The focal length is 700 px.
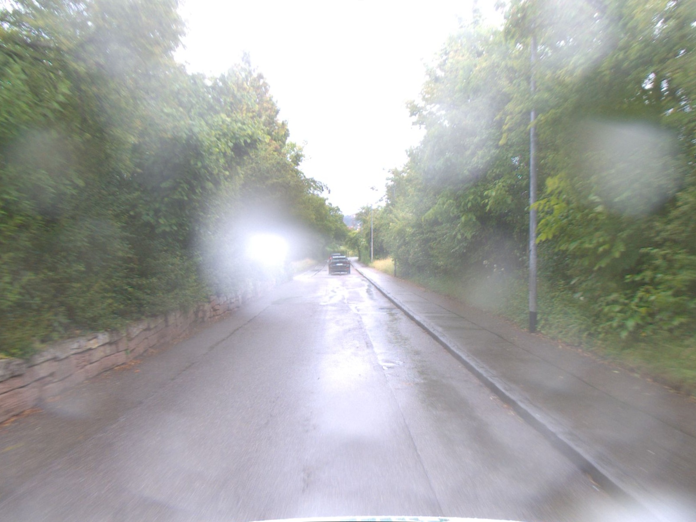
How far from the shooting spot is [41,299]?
7.79m

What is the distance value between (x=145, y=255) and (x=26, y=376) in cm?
434

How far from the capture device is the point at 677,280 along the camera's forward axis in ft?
24.9

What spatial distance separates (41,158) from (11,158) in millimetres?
276

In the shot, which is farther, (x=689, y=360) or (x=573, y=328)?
(x=573, y=328)

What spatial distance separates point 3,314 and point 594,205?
26.5ft

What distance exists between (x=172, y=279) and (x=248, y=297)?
31.7 ft

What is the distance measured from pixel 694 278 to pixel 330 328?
9693 millimetres

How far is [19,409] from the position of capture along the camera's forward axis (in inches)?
271

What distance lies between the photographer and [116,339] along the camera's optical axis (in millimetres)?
9757

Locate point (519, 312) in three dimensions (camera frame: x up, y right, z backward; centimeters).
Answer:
(-99, 341, -1395)

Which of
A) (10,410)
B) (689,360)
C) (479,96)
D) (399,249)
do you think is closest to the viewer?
(10,410)

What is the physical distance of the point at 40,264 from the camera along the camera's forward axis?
326 inches

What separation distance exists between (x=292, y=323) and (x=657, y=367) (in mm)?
10730

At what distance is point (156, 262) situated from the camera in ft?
38.1

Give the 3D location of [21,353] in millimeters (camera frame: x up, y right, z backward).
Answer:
(-874, -3260, -7062)

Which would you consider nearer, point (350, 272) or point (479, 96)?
point (479, 96)

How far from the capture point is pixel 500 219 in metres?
17.5

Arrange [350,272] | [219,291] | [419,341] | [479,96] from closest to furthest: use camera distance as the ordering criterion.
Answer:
[419,341], [479,96], [219,291], [350,272]

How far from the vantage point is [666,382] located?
7558mm

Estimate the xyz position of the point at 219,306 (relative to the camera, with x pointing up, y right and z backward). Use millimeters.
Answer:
(-1059, -3154, -17258)

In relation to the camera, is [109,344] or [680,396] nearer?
[680,396]

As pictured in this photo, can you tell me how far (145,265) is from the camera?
36.8 ft
